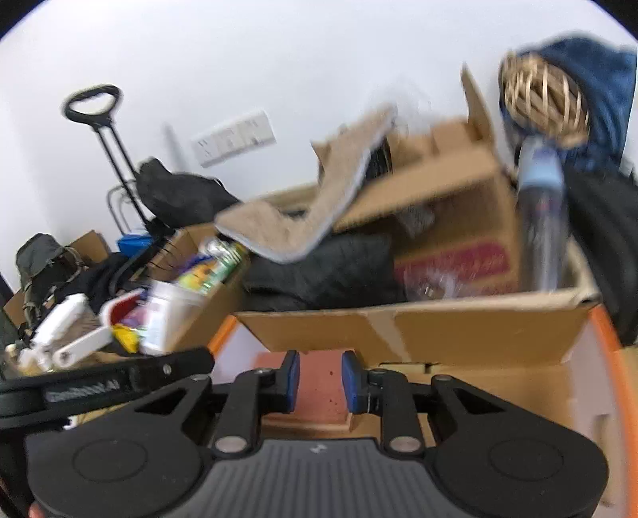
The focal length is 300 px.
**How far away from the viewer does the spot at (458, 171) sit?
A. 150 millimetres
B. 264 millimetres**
B. 264 millimetres

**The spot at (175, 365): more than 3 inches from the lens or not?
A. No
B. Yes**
B. Yes

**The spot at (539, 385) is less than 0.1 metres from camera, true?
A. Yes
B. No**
B. No

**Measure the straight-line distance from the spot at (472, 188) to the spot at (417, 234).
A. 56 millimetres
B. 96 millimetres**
B. 96 millimetres

